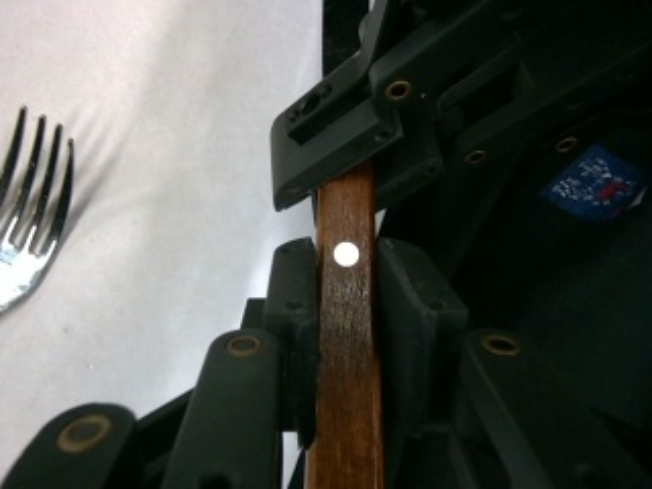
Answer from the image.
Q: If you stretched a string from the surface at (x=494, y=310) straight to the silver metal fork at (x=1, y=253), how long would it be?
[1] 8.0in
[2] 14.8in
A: 1
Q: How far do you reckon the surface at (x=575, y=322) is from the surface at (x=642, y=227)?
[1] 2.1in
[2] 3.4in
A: 1
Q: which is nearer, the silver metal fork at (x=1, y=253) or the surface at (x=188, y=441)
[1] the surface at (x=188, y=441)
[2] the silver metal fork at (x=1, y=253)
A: 1
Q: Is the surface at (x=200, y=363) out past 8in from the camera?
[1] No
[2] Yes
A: 1
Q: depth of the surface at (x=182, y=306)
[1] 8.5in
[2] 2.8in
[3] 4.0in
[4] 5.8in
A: 4
